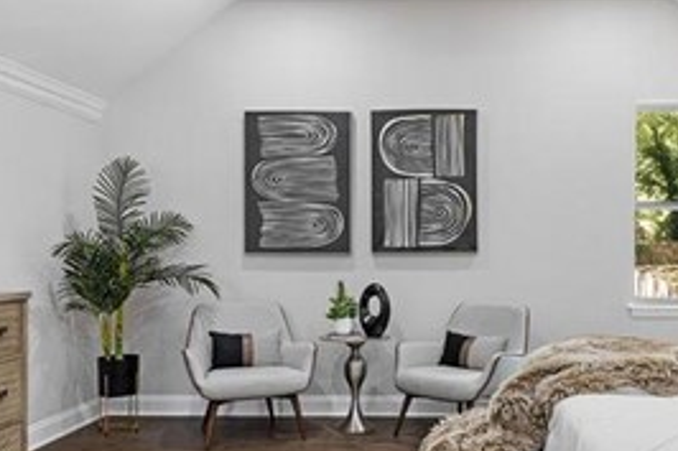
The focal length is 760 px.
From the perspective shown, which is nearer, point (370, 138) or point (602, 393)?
point (602, 393)

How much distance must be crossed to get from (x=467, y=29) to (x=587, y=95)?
1.04m

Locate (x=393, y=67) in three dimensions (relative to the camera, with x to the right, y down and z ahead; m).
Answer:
(0.44, -1.19, 5.75)

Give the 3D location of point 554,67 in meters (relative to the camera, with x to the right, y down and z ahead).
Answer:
(1.65, -1.20, 5.59)

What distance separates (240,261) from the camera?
5.84 meters

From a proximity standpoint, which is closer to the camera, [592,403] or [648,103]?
[592,403]

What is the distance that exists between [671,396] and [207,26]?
456cm

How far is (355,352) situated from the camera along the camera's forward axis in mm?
5248

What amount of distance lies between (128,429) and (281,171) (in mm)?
2100

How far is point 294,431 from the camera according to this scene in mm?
5212

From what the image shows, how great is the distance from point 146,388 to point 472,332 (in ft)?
8.15

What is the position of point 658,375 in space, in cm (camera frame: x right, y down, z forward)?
(116, 54, 259)

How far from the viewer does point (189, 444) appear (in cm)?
501

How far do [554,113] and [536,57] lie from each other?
45 centimetres

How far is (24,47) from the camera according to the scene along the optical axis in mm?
4845

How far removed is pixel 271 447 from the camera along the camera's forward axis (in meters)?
4.86

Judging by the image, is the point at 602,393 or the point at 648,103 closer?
the point at 602,393

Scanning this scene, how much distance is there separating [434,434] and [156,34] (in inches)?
152

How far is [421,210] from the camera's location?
5621 mm

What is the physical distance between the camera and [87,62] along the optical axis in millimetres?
5415

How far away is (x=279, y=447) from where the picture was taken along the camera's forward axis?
4.85m
